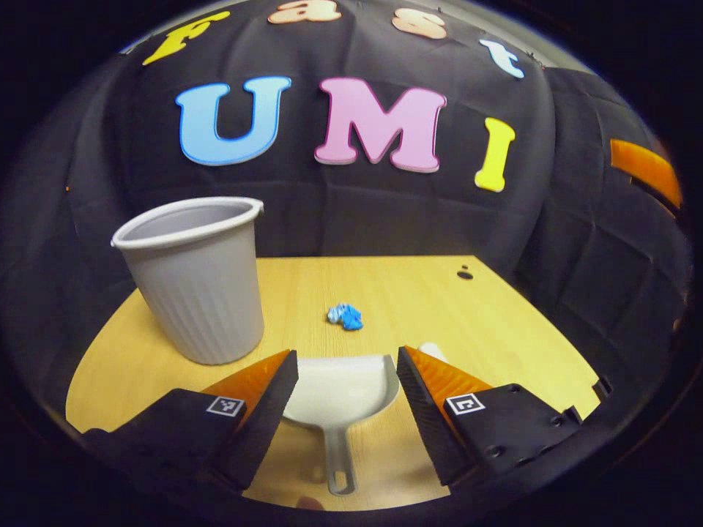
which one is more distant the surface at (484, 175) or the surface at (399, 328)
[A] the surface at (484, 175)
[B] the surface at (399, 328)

[A]

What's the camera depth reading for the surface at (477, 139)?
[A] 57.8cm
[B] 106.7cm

[A]

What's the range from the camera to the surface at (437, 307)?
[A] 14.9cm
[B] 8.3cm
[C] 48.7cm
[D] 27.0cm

[C]

